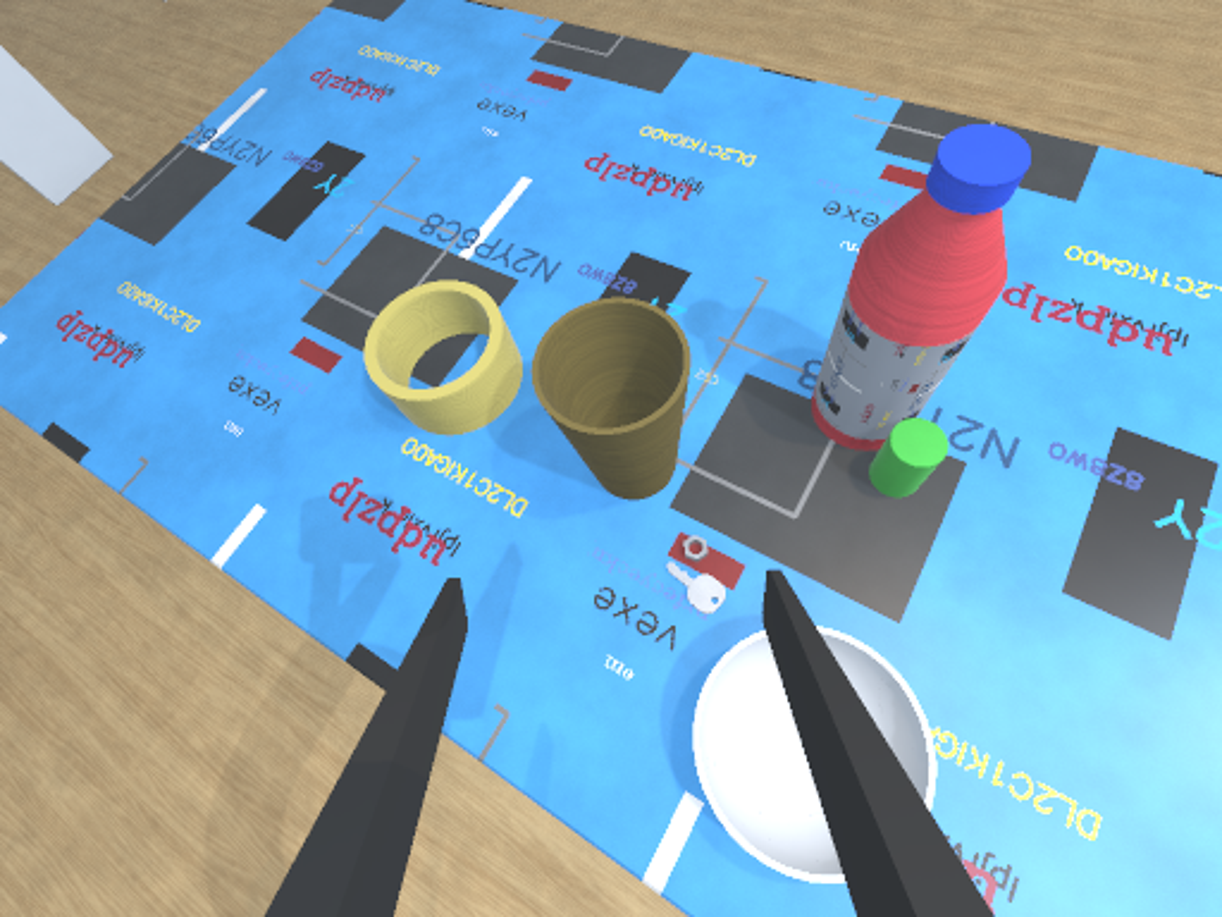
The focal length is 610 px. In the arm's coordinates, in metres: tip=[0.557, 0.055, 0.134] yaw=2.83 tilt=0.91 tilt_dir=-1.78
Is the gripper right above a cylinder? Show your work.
Cylinder: at (908, 457)
Where the gripper would land if lowered straight down: (668, 679)
Gap right in the image ≈ 0.133 m
Gap up in the image ≈ 0.100 m
Image right, in the arm's axes = (cos(yaw), sin(yaw)) = (cos(2.83), sin(2.83)) = (-0.952, 0.307)
Image up, in the arm's axes = (-sin(yaw), cos(yaw)) = (-0.307, -0.952)
Move = gap right × image right + gap up × image up = 0.133 × (-0.952, 0.307) + 0.100 × (-0.307, -0.952) = (-0.157, -0.054) m
New position = tip + move = (0.557, 0.055) + (-0.157, -0.054) = (0.400, 0.001) m
Distance to move = √((-0.157)² + (-0.054)²) = 0.166 m
Lined up (within 0.02 m)? 0.166 ≥ 0.02, so no
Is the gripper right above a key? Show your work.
Key: at (700, 588)
Where the gripper would land if lowered straight down: (668, 679)
Gap right in the image ≈ 0.021 m
Gap up in the image ≈ 0.048 m
Image right, in the arm's axes = (cos(yaw), sin(yaw)) = (cos(2.83), sin(2.83)) = (-0.952, 0.307)
Image up, in the arm's axes = (-sin(yaw), cos(yaw)) = (-0.307, -0.952)
Move = gap right × image right + gap up × image up = 0.021 × (-0.952, 0.307) + 0.048 × (-0.307, -0.952) = (-0.035, -0.039) m
New position = tip + move = (0.557, 0.055) + (-0.035, -0.039) = (0.522, 0.016) m
Distance to move = √((-0.035)² + (-0.039)²) = 0.052 m
Lined up (within 0.02 m)? 0.052 ≥ 0.02, so no
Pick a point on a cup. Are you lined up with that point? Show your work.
Cup: at (616, 388)
Where the gripper would land if lowered straight down: (668, 679)
Gap right in the image ≈ -0.017 m
Gap up in the image ≈ 0.158 m
Image right, in the arm's axes = (cos(yaw), sin(yaw)) = (cos(2.83), sin(2.83)) = (-0.952, 0.307)
Image up, in the arm's axes = (-sin(yaw), cos(yaw)) = (-0.307, -0.952)
Move = gap right × image right + gap up × image up = -0.017 × (-0.952, 0.307) + 0.158 × (-0.307, -0.952) = (-0.032, -0.156) m
New position = tip + move = (0.557, 0.055) + (-0.032, -0.156) = (0.525, -0.101) m
Distance to move = √((-0.032)² + (-0.156)²) = 0.159 m
Lined up (within 0.02 m)? 0.159 ≥ 0.02, so no
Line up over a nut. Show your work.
Nut: at (698, 540)
Where the gripper would land if lowered straight down: (668, 679)
Gap right in the image ≈ 0.022 m
Gap up in the image ≈ 0.074 m
Image right, in the arm's axes = (cos(yaw), sin(yaw)) = (cos(2.83), sin(2.83)) = (-0.952, 0.307)
Image up, in the arm's axes = (-sin(yaw), cos(yaw)) = (-0.307, -0.952)
Move = gap right × image right + gap up × image up = 0.022 × (-0.952, 0.307) + 0.074 × (-0.307, -0.952) = (-0.044, -0.064) m
New position = tip + move = (0.557, 0.055) + (-0.044, -0.064) = (0.513, -0.009) m
Distance to move = √((-0.044)² + (-0.064)²) = 0.078 m
Lined up before the move (within 0.02 m)? 0.078 ≥ 0.02, so no
